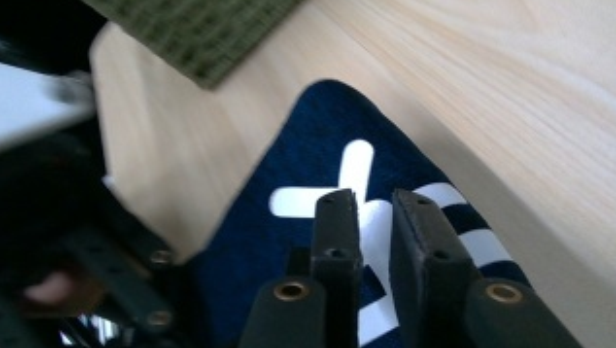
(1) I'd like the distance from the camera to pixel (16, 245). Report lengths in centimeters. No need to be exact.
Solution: roughly 14 cm
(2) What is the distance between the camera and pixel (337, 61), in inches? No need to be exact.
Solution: roughly 9 in
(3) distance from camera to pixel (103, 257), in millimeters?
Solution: roughly 153 mm
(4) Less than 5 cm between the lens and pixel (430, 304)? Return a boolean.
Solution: false
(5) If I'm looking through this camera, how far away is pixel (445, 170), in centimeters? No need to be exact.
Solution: roughly 16 cm
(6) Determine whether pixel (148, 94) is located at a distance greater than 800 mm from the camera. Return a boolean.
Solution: false
